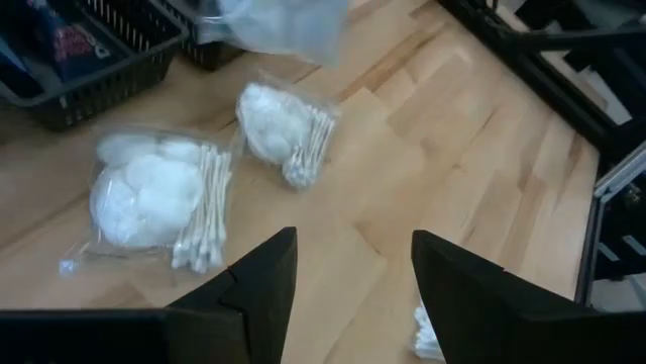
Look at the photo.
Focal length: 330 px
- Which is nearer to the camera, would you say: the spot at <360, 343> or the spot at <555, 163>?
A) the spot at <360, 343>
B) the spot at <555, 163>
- A
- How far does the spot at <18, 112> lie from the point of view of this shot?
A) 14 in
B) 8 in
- B
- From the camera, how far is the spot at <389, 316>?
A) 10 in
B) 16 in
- A
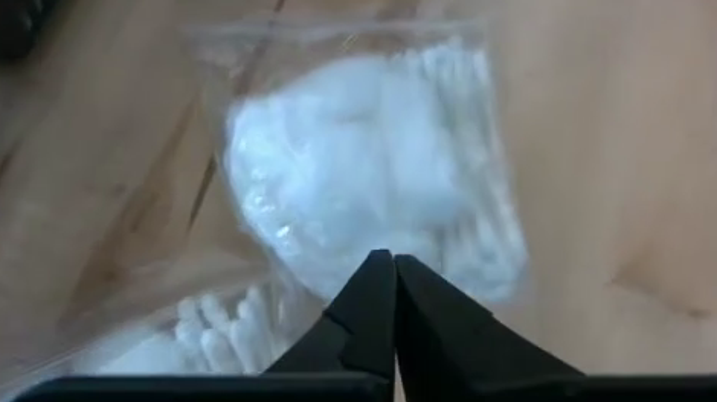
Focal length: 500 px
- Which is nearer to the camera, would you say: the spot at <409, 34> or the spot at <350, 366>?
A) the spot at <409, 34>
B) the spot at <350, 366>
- B
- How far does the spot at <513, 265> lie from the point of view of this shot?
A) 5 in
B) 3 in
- A
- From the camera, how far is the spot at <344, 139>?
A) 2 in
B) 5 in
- B
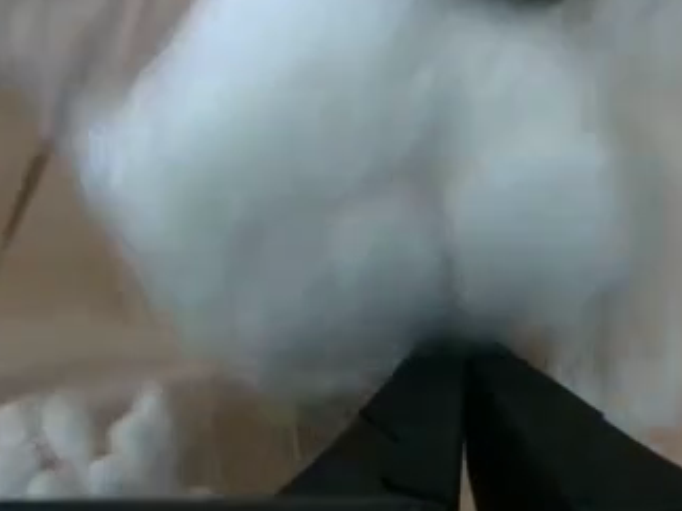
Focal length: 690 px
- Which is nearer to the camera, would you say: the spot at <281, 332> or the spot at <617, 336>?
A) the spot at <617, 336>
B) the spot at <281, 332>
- B
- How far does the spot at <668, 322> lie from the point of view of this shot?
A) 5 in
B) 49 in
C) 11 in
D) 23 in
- A
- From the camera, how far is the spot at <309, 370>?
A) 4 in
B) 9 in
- A
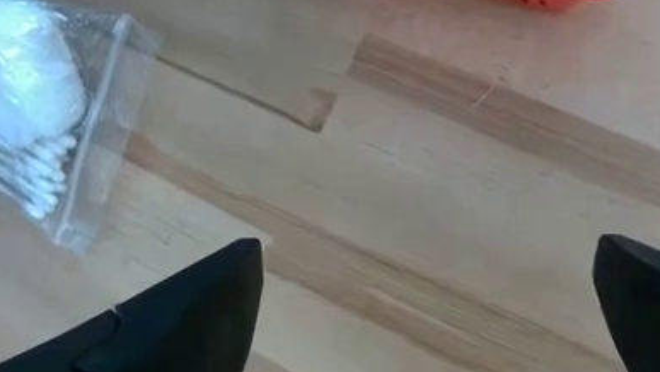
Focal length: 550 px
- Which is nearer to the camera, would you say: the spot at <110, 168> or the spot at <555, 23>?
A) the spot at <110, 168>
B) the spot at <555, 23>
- B
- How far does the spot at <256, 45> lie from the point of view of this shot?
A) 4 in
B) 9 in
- B
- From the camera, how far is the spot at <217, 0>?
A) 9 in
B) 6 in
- A
